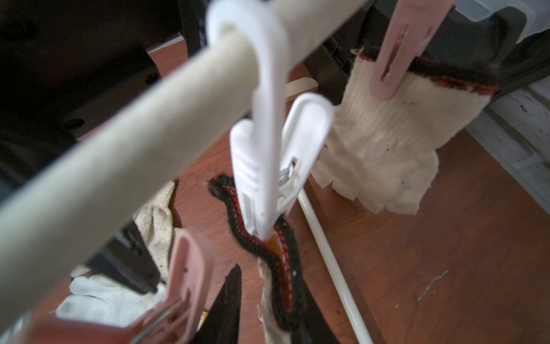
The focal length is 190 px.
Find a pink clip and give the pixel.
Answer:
(395, 50)

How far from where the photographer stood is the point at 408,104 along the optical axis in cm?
11.2

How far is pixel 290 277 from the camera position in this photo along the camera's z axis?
7.7cm

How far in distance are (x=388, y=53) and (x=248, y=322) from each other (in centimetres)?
28.4

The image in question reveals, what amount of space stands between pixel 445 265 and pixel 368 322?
117 millimetres

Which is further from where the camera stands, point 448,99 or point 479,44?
point 479,44

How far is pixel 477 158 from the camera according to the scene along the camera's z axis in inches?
11.16

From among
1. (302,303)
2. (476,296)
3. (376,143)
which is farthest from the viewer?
(476,296)

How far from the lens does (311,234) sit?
269mm

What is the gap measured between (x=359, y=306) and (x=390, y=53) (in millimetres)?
252

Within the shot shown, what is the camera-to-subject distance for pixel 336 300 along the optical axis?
0.237 metres

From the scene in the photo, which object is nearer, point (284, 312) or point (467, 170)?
point (284, 312)

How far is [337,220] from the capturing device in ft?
0.889

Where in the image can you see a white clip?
(268, 166)

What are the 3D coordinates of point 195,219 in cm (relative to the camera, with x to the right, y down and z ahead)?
(-10.7, 7.3, 29.6)

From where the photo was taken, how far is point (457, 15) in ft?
0.502

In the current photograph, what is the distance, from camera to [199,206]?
30.3 cm

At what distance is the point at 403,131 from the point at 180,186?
307 mm

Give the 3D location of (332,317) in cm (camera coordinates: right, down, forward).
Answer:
(8.1, 16.6, 23.1)
